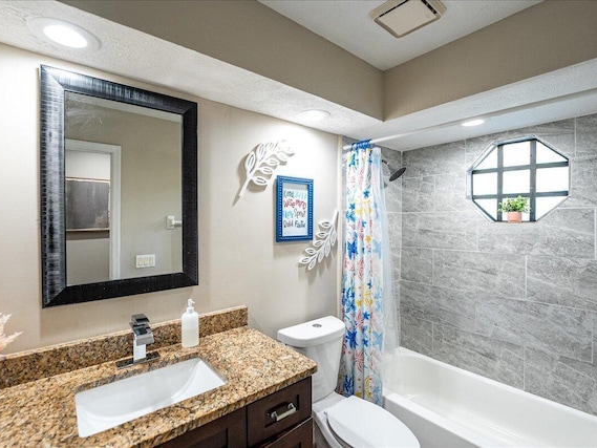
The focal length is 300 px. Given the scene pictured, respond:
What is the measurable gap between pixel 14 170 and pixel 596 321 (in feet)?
10.1

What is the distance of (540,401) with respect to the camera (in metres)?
2.08

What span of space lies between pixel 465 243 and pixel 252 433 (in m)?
2.11

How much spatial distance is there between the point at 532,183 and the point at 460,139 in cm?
60

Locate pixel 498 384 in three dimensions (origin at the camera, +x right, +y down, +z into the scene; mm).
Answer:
(1456, 1170, 2269)

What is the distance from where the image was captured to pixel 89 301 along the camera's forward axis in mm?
1250

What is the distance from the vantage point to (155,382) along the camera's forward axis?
1264mm

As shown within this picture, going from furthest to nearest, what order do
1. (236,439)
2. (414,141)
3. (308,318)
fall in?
(414,141) > (308,318) > (236,439)

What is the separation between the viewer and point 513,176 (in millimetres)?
2255

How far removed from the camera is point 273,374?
1.20 meters

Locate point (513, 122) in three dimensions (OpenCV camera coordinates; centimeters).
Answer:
(141, -67, 206)

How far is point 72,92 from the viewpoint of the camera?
1205mm

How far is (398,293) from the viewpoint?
2.86 meters

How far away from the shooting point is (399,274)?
9.40 feet

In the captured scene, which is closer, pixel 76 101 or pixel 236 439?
pixel 236 439

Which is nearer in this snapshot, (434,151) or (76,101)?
(76,101)

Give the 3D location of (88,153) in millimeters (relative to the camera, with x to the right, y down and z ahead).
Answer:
(-881, -294, 1247)

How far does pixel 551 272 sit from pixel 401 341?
1.35 meters

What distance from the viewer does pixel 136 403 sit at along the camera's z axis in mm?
1205

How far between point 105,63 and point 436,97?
63.1 inches

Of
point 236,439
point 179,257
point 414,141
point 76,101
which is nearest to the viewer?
point 236,439

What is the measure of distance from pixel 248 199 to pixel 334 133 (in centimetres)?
89

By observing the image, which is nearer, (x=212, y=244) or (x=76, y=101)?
(x=76, y=101)
